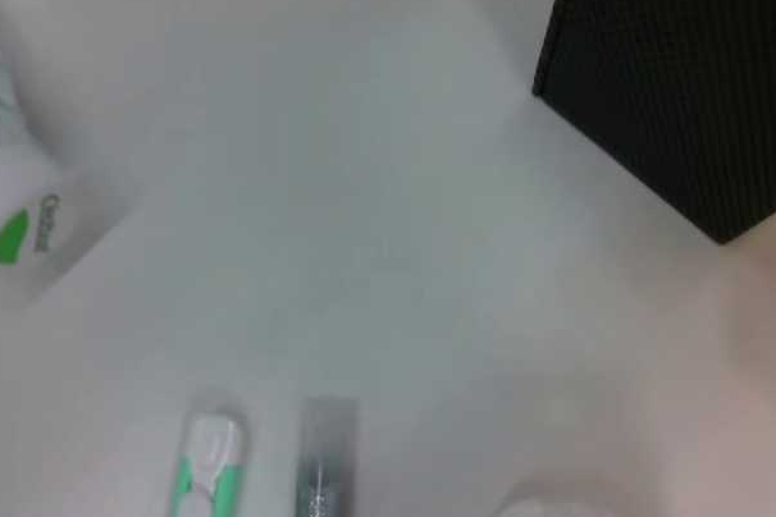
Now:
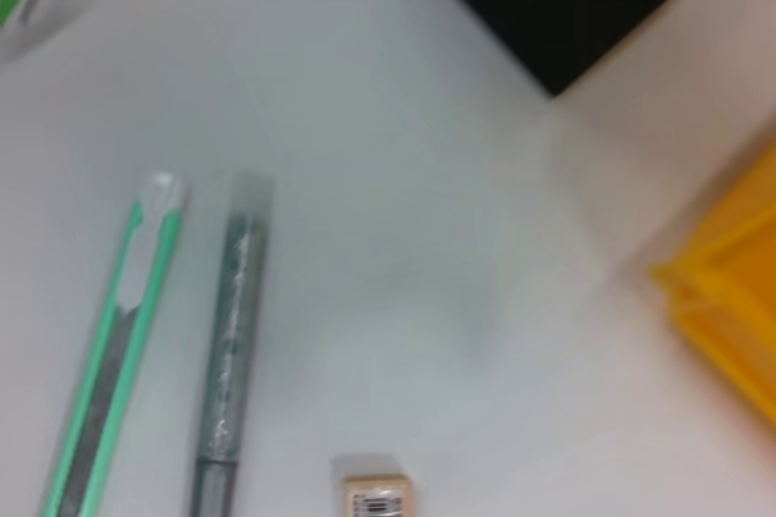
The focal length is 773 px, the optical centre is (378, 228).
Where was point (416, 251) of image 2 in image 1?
[554, 492]
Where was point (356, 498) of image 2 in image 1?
out of view
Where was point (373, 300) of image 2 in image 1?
out of view
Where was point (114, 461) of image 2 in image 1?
out of view
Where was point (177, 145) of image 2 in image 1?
[233, 370]
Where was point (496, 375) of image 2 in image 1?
out of view
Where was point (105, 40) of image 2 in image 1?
[147, 248]
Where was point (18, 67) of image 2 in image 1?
[51, 293]
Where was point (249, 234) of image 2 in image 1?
[323, 488]
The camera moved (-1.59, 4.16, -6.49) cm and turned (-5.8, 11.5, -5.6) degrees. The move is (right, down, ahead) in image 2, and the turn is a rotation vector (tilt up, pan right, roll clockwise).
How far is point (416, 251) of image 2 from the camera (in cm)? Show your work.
Same point in image 1: (554, 492)
Lens distortion: small
Corrected for the turn = (554, 492) rotated by (5.8, -11.5, 5.6) degrees = (372, 410)
Parallax in y = 410 − 251 = 159 px
Pixels from centre = 410 − 228 = 182 px
Depth = (focal length × move down − pixels from centre × move ahead) / parallax = (773 × 4.16 − 182 × (-6.49)) / 159 = (3215.68 − (-1181.18)) / 159 = 4396.86 / 159 = 27.7 cm
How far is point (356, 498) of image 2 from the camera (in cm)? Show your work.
Same point in image 1: out of view, so can't triangulate
Estimated depth ≈ 25.3 cm
